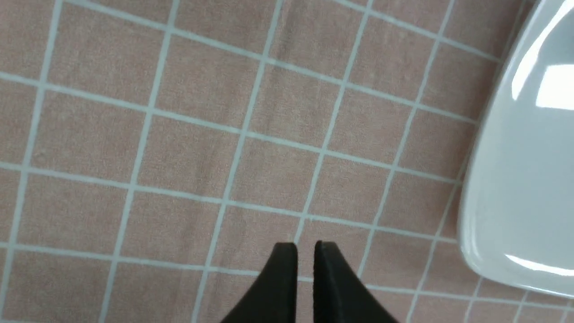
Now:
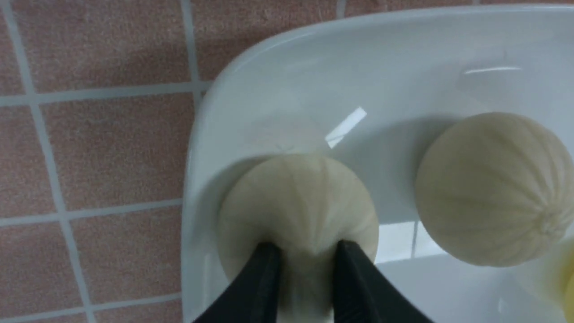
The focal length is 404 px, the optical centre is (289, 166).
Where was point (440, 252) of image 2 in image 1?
out of view
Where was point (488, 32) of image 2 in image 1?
out of view
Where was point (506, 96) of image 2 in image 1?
out of view
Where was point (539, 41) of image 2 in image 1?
out of view
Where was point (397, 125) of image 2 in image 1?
out of view
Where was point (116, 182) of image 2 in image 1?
out of view
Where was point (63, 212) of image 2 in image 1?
out of view
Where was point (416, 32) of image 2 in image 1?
out of view
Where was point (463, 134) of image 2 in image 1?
out of view
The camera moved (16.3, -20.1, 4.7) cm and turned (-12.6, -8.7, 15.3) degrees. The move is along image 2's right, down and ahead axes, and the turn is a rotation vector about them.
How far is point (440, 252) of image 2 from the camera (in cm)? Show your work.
In image 1: out of view, so can't triangulate
Depth ≈ 16.7 cm
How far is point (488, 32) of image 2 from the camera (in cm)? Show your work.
In image 1: out of view, so can't triangulate
Depth ≈ 13.1 cm
